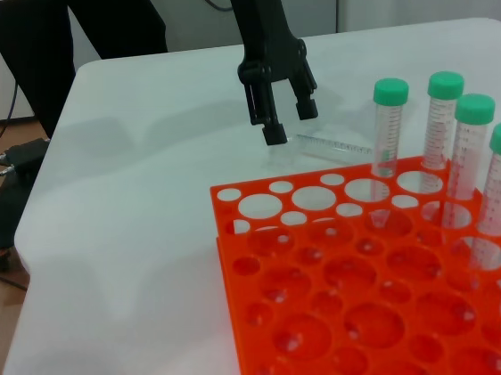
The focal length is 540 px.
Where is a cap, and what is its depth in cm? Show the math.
Position in the image: (474, 108)
Edges: (473, 125), (477, 95)
Apparent size = √((477 - 473)² + (125 - 95)²) = 30 px
Actual size ≈ 2.0 cm
Distance from the camera = focal length · actual size / apparent size = 540 · 2.0 / 30 = 36.0 cm
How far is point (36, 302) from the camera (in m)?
0.391
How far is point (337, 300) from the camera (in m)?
0.313
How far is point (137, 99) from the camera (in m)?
0.665
